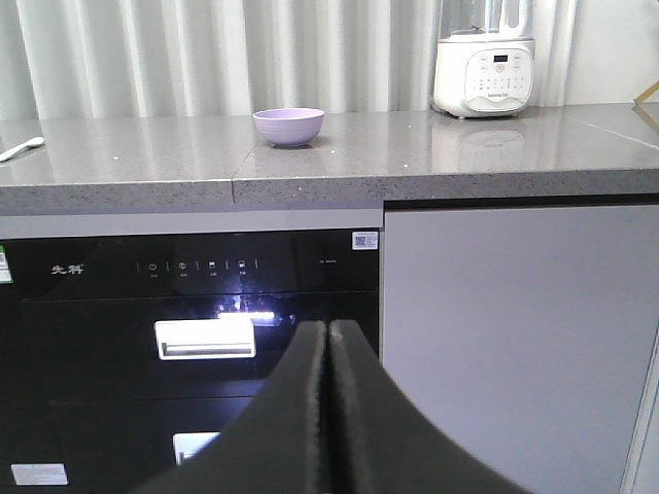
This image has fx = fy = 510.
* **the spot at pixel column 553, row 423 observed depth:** 95 cm
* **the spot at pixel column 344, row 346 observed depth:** 10 cm
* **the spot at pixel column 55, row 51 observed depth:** 132 cm
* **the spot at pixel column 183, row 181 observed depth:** 75 cm
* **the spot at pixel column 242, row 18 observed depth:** 125 cm
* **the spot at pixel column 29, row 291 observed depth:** 83 cm
